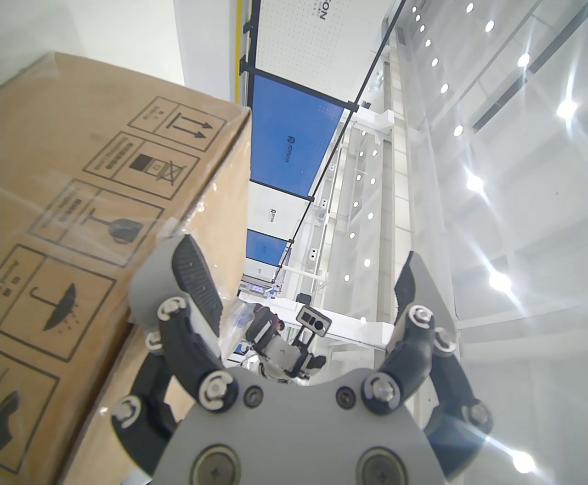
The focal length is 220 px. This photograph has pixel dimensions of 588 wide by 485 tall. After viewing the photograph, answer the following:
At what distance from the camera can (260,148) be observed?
2665 mm

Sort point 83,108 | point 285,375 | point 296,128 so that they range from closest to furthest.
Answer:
point 83,108 → point 285,375 → point 296,128

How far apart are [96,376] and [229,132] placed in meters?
0.13

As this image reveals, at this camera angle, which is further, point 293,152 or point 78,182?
point 293,152

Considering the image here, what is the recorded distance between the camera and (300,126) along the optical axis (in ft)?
7.63

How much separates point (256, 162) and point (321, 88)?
1238mm

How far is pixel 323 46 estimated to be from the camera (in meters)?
1.70

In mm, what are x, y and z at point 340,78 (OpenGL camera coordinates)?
(354, 1434, -1866)

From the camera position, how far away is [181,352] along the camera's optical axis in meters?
0.07

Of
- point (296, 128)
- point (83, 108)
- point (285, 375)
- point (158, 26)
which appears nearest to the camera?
point (83, 108)

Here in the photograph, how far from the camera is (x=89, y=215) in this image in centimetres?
9.0

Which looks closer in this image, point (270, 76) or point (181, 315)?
point (181, 315)

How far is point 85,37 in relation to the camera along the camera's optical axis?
16.2 centimetres

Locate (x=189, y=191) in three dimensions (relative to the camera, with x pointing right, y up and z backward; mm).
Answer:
(-53, 25, -105)

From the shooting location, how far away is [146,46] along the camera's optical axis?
0.23 m

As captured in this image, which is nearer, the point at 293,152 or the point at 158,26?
the point at 158,26

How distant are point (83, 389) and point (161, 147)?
0.360ft

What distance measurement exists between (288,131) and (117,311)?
2.64m

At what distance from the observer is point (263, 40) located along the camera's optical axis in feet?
5.78

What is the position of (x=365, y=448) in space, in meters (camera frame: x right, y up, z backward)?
(0.017, -0.053, -0.054)

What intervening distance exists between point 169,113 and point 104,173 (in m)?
0.05

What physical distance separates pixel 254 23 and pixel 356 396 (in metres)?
2.47

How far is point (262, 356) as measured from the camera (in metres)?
0.36
